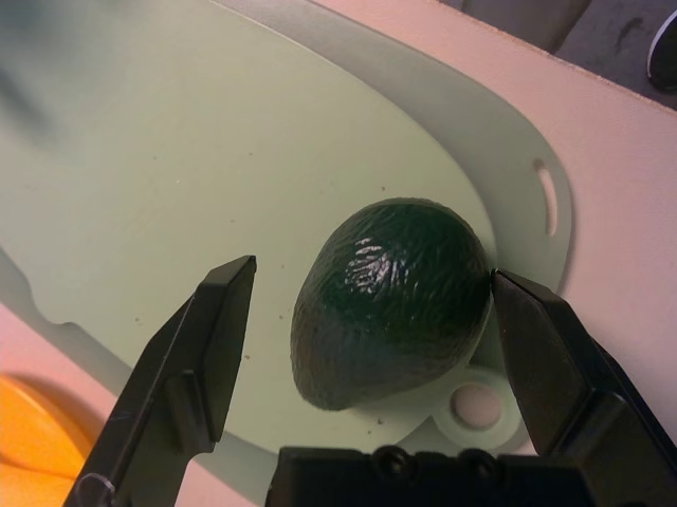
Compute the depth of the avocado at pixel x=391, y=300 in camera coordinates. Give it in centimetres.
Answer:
Around 10.3 centimetres
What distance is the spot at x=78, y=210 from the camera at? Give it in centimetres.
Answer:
Around 23.1 centimetres
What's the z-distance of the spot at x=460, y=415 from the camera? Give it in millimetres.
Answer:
Around 171 millimetres
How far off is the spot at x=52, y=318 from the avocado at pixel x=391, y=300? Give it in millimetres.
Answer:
Around 236 millimetres
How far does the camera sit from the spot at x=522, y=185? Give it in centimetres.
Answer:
Around 15.6 centimetres
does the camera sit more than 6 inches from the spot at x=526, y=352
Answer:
No
